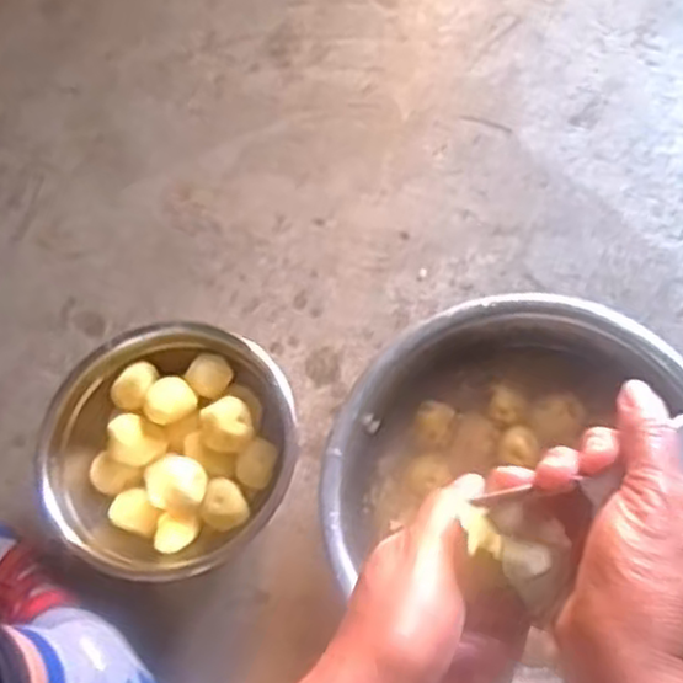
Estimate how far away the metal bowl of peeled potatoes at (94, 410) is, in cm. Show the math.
Edge pixels: (35, 452), (299, 452)
True size ≈ 20.6 cm
Size in the image = 299 − 35 = 264 px
Focal length ≈ 910 px
Depth = focal length × true size ÷ size in the image = 910 × 20.6 ÷ 264 = 71.0 cm
